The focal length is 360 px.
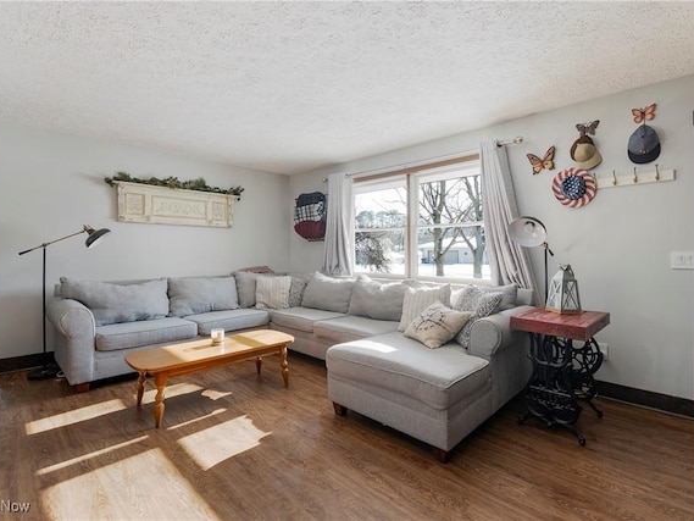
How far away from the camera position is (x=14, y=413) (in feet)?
8.32

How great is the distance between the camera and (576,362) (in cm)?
288

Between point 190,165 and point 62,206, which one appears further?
point 190,165

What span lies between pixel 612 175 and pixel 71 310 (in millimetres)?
4334

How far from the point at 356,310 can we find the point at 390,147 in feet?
6.15

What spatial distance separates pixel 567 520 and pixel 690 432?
1.42m

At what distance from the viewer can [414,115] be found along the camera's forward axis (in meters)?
3.14

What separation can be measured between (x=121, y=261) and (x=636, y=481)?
4644 millimetres

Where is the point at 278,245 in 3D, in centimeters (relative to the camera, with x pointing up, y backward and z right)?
(22, -543, -102)

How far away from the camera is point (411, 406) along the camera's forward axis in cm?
204

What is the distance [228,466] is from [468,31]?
2.65m

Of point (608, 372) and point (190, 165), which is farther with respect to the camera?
point (190, 165)

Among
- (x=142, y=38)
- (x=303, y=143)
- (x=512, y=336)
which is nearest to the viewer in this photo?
(x=142, y=38)

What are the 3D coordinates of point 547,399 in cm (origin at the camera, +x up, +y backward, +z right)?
(-95, -245, 137)

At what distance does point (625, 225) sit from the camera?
8.77 feet

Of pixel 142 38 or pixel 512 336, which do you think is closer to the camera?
pixel 142 38

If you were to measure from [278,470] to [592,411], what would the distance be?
7.27 feet

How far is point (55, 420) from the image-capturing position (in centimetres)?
243

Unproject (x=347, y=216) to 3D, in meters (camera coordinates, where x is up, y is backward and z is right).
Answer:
(0.56, -4.60, 0.00)

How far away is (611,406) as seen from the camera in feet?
8.60

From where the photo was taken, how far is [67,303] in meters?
3.09

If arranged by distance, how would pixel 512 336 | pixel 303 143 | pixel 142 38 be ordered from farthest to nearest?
pixel 303 143
pixel 512 336
pixel 142 38

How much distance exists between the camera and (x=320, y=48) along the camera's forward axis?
209 cm
